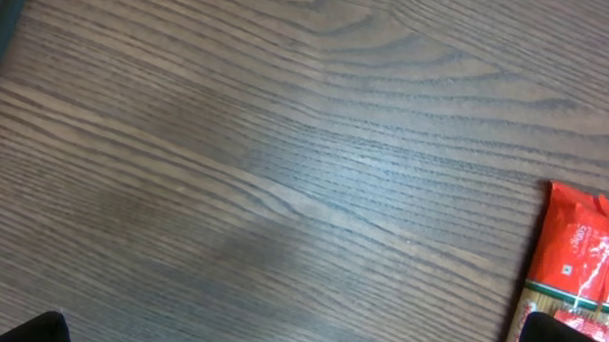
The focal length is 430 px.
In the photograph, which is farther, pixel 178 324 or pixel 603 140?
pixel 603 140

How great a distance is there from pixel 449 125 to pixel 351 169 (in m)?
0.07

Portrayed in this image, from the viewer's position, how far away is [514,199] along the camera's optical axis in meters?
0.28

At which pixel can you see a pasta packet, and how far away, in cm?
[600,264], 25.5 cm

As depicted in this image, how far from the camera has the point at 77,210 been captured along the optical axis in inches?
9.82

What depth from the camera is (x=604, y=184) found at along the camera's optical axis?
28.9cm

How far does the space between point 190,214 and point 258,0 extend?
0.456 ft

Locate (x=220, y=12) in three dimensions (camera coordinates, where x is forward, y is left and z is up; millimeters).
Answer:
(265, 52, 98)

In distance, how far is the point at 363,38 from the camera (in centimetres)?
27.4

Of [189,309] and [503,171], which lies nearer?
[189,309]

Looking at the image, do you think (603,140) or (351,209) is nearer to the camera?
(351,209)

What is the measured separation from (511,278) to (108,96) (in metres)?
0.28

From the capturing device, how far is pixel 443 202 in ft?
0.91

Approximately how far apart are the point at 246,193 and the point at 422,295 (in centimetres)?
12.9

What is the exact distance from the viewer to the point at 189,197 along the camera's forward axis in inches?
10.13

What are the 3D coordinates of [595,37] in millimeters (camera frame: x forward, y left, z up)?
(292, -193, 89)

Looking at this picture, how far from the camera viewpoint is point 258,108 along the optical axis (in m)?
0.27

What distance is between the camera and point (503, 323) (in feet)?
0.91
